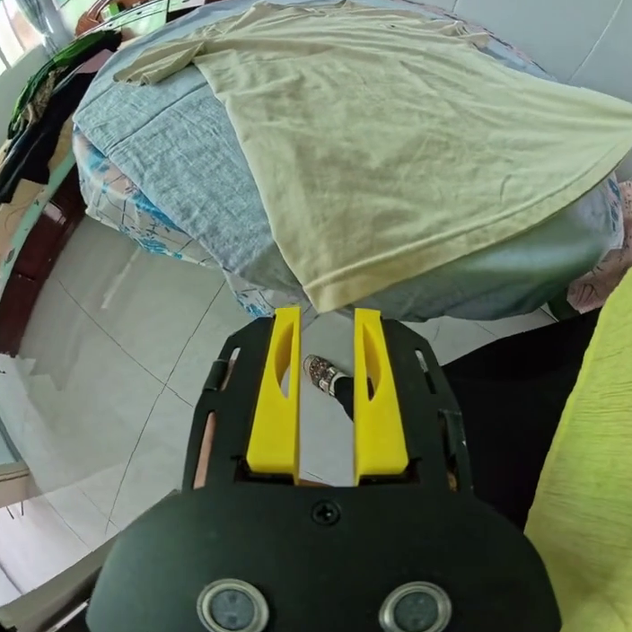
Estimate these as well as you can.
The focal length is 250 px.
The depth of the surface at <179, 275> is 1335 mm.
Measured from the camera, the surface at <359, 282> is 223 mm away.
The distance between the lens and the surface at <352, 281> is 222 mm.
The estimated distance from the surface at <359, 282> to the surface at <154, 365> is 1399 mm.
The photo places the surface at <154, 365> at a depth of 1223 mm.
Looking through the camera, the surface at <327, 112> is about 263 mm away.
